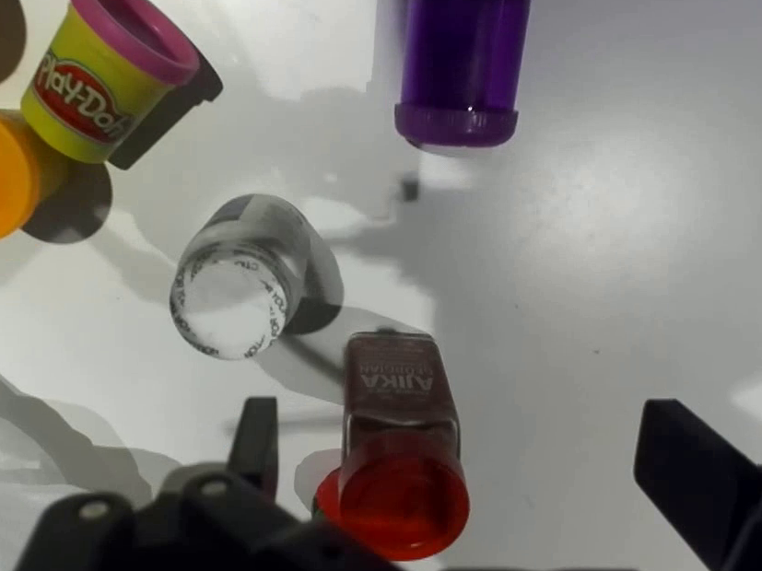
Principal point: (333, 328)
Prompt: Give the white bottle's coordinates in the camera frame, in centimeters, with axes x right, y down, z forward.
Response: (-3.2, -1.3, 22.3)

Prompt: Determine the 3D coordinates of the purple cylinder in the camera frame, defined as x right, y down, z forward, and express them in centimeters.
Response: (4.5, -10.4, 23.2)

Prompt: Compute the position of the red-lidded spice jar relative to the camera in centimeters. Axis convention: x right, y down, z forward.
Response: (2.3, 6.0, 22.6)

